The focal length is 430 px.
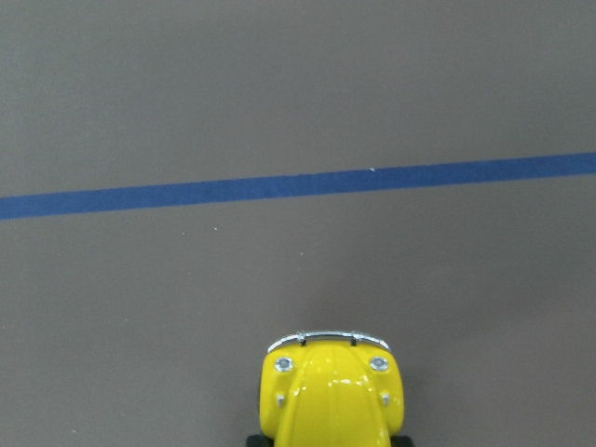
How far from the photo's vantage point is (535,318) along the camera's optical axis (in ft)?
0.65

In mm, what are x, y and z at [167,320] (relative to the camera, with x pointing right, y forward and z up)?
(-58, 190, -42)

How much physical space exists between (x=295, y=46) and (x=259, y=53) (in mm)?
18

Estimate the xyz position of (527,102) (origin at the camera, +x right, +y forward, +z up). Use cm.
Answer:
(11.2, 21.0, 6.0)

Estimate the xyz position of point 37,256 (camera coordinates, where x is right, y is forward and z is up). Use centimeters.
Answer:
(-11.6, 19.1, -1.4)

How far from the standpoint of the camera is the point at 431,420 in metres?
0.19

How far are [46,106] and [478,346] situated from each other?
0.745 ft

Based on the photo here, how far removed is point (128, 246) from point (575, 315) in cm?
20.7

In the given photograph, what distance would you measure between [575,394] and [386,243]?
0.356ft

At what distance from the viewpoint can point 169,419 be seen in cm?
18.4

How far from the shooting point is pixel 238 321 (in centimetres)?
19.2

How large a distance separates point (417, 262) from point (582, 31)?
5.74 inches

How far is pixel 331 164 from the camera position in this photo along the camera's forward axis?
0.20 m

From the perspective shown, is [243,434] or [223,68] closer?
[243,434]

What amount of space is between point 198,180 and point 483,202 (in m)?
0.13

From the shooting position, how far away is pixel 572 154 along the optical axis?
20.7 cm

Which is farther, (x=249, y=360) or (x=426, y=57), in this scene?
(x=426, y=57)

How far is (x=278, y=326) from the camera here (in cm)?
19.2

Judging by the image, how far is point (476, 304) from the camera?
7.78 inches

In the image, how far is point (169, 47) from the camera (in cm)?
20.7

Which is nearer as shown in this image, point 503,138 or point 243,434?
point 243,434
